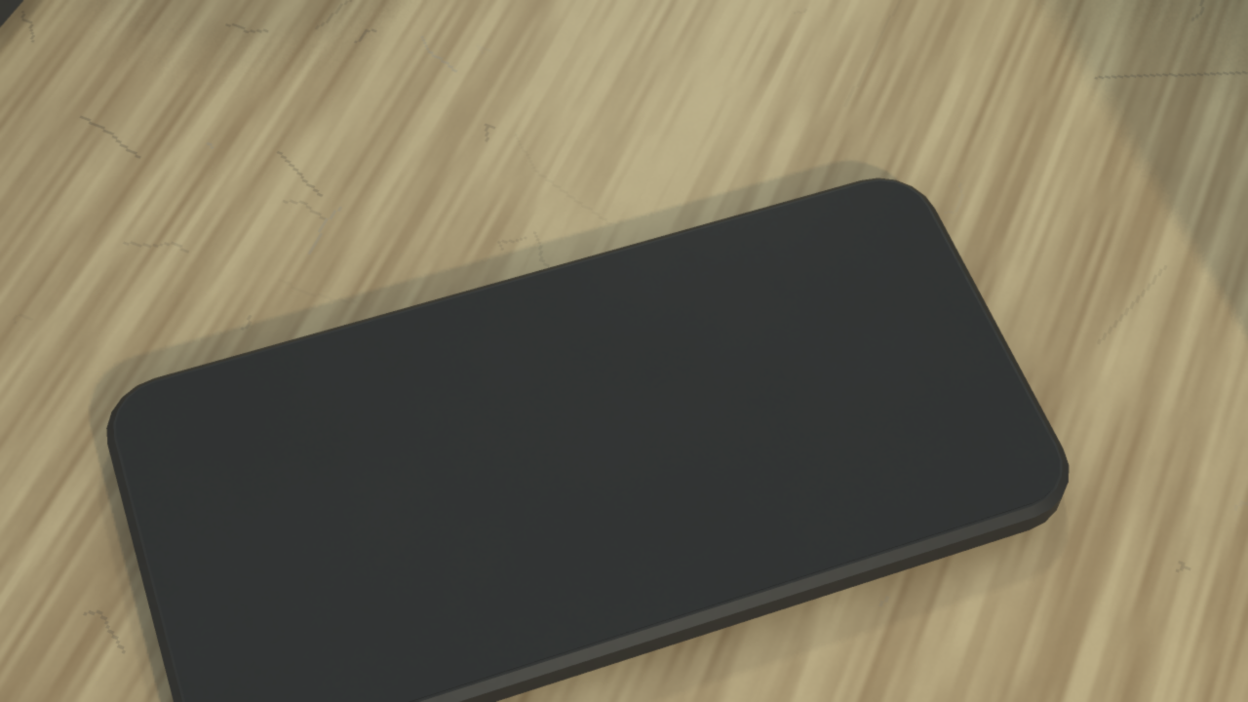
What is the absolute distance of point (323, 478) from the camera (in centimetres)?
36.1

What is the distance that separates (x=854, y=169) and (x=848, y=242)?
0.083 feet

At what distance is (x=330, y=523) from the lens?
35.7 centimetres

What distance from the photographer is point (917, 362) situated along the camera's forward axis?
37.7 centimetres

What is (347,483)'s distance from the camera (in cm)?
36.1

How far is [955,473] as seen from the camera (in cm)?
36.5

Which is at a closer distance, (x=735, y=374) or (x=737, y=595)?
(x=737, y=595)

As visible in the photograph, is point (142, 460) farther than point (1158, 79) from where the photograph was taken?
No

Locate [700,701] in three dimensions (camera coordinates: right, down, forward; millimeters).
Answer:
(13, 59, 350)

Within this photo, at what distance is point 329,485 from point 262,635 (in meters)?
0.03

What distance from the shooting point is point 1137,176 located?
1.348 feet

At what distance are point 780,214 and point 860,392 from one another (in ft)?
0.14

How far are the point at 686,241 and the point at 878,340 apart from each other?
0.135 feet

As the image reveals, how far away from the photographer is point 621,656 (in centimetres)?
35.0

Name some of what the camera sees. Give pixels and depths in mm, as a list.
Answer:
- phone (581, 460): 364 mm

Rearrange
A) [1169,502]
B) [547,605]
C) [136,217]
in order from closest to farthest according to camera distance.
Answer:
[547,605], [1169,502], [136,217]

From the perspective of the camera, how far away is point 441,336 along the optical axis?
0.38m

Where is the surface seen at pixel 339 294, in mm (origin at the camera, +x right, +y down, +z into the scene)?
(-54, -11, 392)
